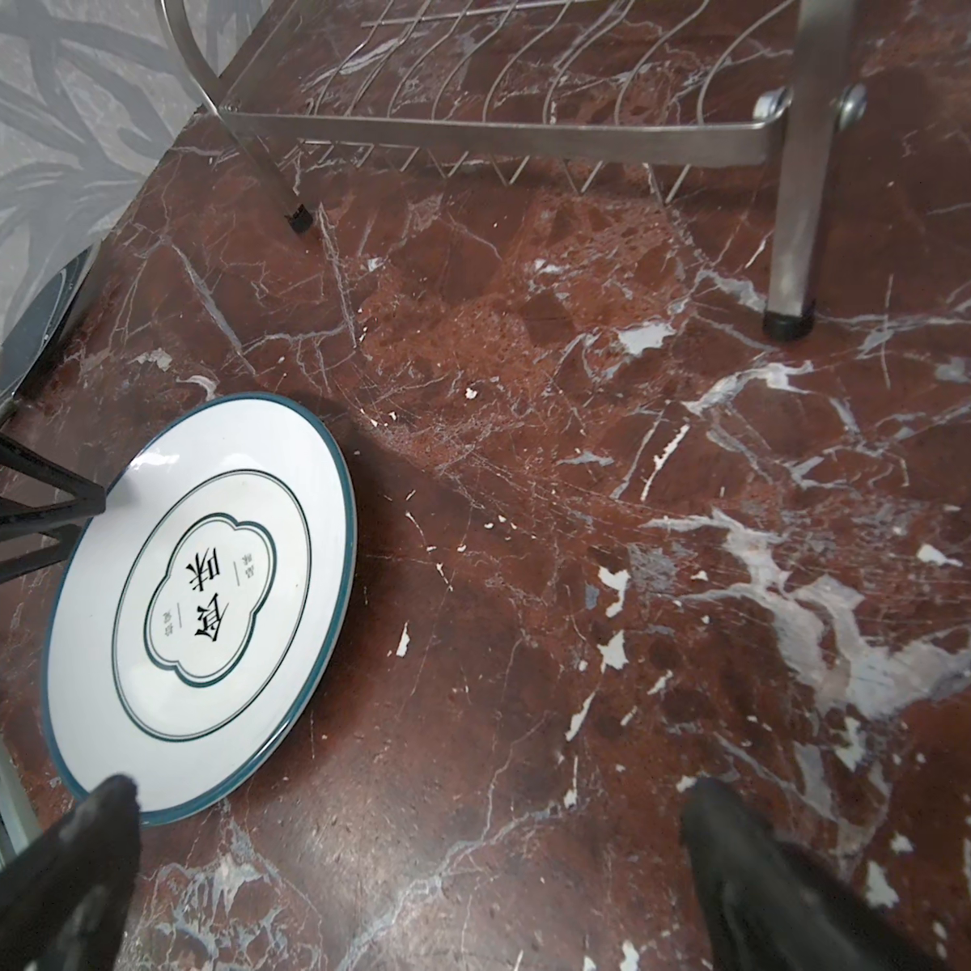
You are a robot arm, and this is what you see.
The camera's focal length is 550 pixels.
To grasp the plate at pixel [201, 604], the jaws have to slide left.
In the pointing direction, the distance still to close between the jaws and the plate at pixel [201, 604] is one hundred seventy millimetres.
